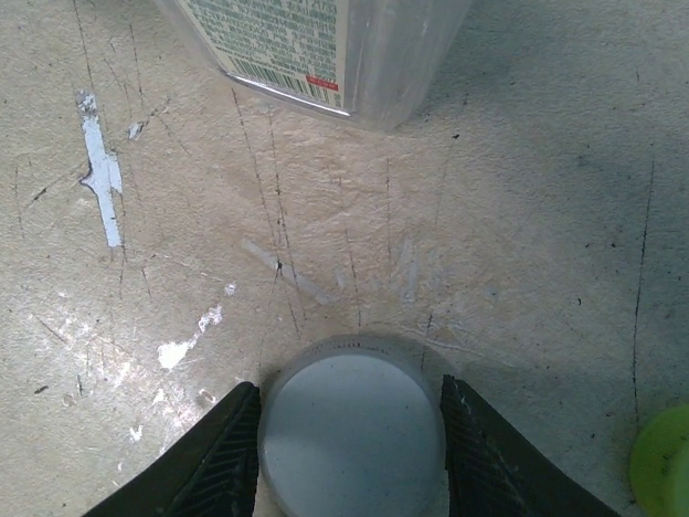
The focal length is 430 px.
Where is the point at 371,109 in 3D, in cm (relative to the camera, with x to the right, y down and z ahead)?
(0.6, -3.5, 10.2)

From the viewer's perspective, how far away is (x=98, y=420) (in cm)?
9.9

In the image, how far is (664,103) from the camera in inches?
4.01

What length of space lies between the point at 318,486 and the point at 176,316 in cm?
4.9

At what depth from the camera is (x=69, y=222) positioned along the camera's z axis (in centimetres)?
10.2

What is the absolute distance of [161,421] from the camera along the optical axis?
3.90 inches

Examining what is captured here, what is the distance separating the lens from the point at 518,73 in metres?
0.103

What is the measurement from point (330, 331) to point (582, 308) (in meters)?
0.058

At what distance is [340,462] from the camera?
0.088 m

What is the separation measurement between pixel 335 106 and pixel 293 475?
8.0cm

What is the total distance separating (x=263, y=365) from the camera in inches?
3.92

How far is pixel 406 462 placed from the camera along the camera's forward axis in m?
0.088

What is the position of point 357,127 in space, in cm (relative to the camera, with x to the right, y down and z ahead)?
(0.3, -3.1, 10.3)

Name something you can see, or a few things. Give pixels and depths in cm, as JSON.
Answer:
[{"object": "bench", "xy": [521, 215], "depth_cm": 10.1}, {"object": "white round plastic cap", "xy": [350, 426], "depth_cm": 8.9}]

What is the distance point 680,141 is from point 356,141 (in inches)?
3.03
